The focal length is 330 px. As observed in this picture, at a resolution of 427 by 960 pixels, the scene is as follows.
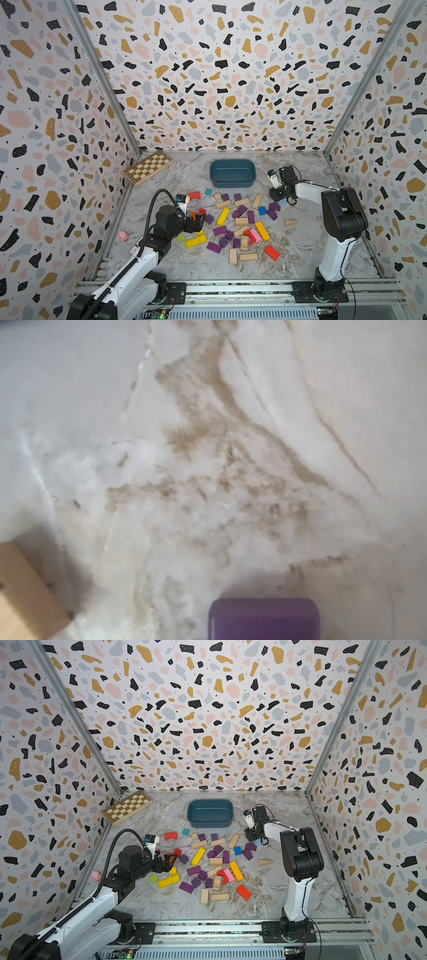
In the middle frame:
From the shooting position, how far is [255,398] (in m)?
0.102

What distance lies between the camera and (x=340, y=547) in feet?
0.316

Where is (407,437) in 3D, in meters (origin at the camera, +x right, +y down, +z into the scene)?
(0.060, -0.012, 0.096)

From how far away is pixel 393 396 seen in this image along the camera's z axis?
0.097 meters

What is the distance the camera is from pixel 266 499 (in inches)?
3.94

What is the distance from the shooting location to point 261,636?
0.272 ft

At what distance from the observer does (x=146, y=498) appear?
0.343ft

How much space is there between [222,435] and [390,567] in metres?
0.063

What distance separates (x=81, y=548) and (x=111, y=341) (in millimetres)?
59

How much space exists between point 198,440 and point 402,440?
63 mm

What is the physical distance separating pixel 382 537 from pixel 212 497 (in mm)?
53

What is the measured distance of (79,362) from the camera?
11.0 centimetres

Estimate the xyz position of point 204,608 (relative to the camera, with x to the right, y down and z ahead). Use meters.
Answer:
(-0.002, 0.036, 0.100)

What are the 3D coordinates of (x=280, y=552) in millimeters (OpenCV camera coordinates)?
(21, 20, 99)

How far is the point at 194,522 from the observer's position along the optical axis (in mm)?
102

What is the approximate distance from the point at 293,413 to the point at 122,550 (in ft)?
0.210

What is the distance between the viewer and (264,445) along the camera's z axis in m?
0.101

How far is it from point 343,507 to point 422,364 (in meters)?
0.049
